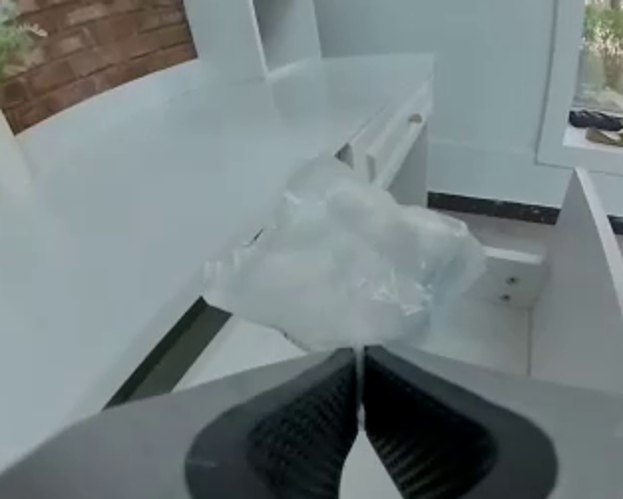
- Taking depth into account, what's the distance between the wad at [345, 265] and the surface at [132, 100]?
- 77.0 cm or so.
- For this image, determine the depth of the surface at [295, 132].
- 37.5 cm or so.
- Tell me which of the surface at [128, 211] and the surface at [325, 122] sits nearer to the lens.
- The surface at [128, 211], I think.
